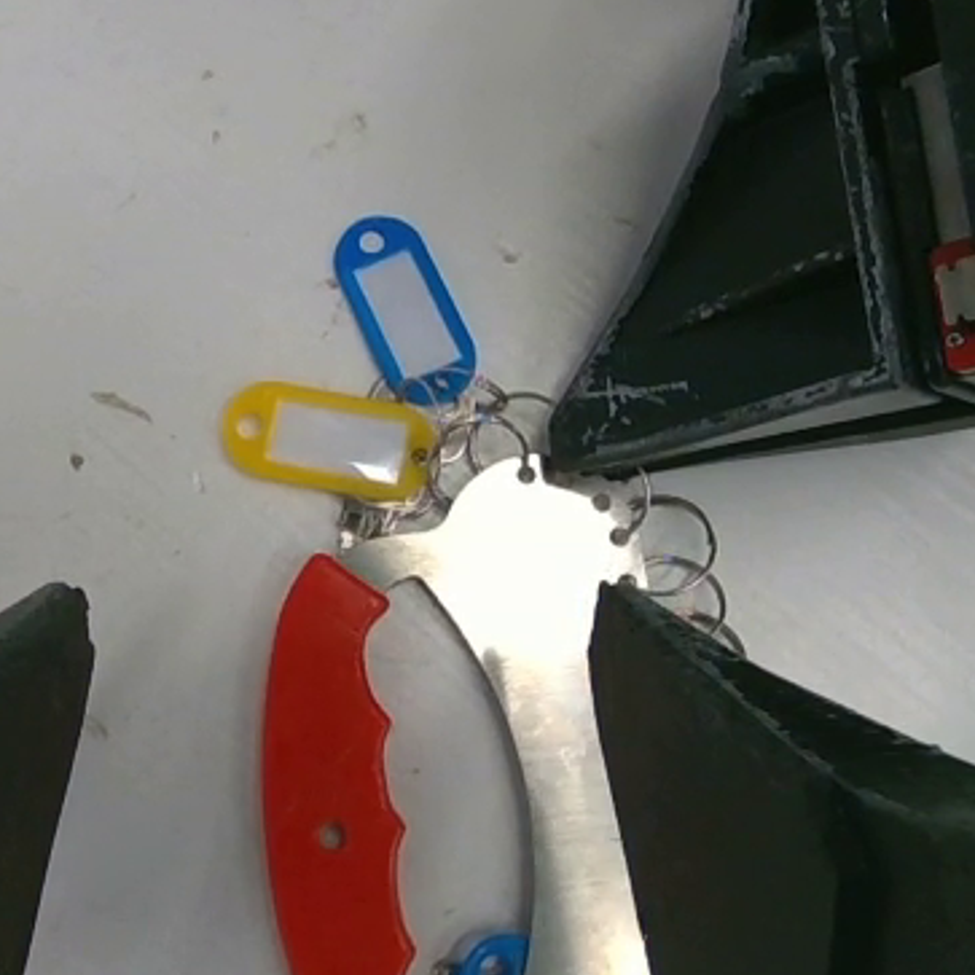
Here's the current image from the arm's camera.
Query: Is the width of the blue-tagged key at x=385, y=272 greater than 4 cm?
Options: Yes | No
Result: No
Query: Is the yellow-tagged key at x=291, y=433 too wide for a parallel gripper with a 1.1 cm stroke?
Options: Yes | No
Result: Yes
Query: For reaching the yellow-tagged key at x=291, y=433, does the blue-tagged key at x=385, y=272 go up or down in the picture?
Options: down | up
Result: down
